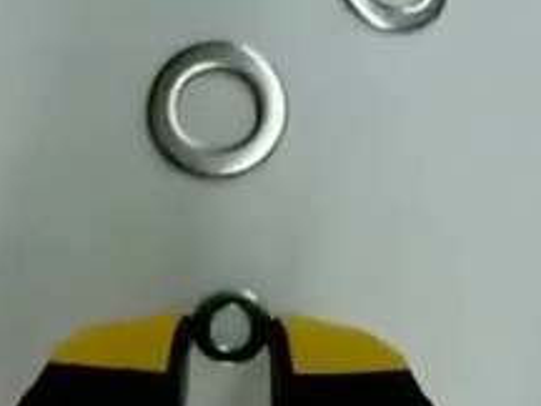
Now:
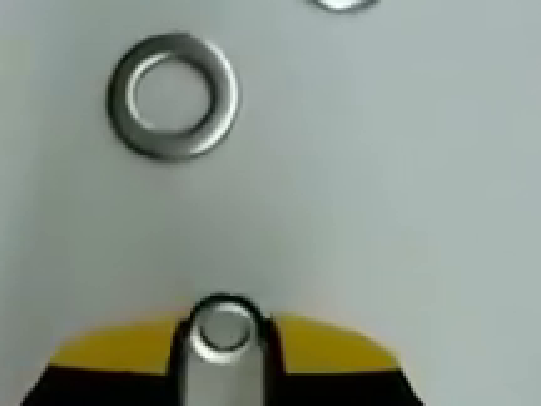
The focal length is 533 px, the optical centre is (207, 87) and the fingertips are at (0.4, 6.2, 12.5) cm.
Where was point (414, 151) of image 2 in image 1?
[455, 180]
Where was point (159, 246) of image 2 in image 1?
[180, 253]
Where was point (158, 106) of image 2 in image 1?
[200, 119]
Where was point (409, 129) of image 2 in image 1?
[451, 157]
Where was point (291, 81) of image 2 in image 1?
[334, 96]
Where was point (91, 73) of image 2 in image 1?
[131, 79]
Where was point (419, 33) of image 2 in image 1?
[465, 58]
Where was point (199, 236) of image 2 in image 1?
[222, 245]
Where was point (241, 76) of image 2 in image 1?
[288, 93]
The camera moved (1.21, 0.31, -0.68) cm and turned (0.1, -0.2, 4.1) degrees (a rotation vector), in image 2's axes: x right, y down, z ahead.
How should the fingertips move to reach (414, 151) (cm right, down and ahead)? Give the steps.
In image 1: (455, 180)
Lens distortion: too large to triangulate
Depth: about 13.7 cm
Right of the camera: about 5.6 cm
Down from the camera: about 1.8 cm
From the fingertips = (right, down, depth) - fingertips = (5.6, 1.8, 13.7) - (0.4, 6.2, 12.5) = (5.2, -4.4, 1.2) cm
Between the fingers? no
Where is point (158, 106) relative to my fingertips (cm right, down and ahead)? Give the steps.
In image 1: (200, 119)
Lens distortion: small
With the camera's turn undone = (200, 119) rotated by (-0.1, 0.2, -4.1) degrees = (204, 120)
Disparity in x = 204 - 158 = 46 px
Pixels from centre = 204 - 207 = -3 px
Depth = (focal length * move right - pixels from centre * move ahead) / disparity = (533 * 1.21 - (-3) * (-0.68)) / 46 = (644.93 - 2.04) / 46 = 642.89 / 46 = 14.0 cm
Right of the camera = (x - centre x) * depth / focal length = (158 - 207) * 14.0 / 533 = -1.3 cm
Down from the camera = (y - centre y) * depth / focal length = (106 - 87) * 14.0 / 533 = 0.5 cm
From the fingertips = (right, down, depth) - fingertips = (-1.3, 0.5, 14.0) - (0.4, 6.2, 12.5) = (-1.7, -5.7, 1.5) cm
Between the fingers? no
